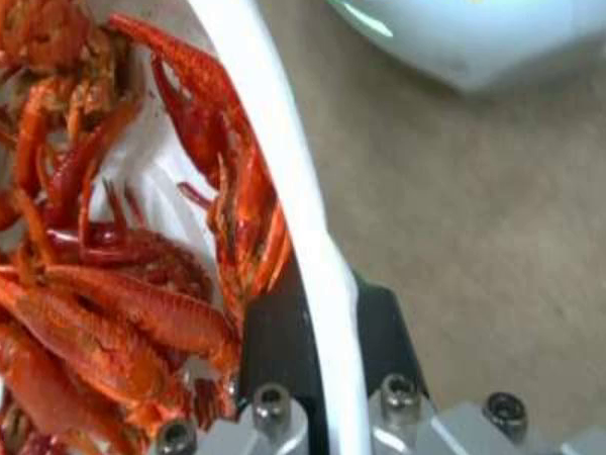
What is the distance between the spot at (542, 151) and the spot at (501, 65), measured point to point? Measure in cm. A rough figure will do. 18 cm
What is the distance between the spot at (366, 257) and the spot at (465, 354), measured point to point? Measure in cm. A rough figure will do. 17 cm
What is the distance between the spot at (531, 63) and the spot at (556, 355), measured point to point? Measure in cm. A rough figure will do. 31 cm
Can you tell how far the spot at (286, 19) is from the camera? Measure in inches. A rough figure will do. 31 in
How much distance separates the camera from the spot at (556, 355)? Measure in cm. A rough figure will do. 68 cm
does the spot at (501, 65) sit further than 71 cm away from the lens no
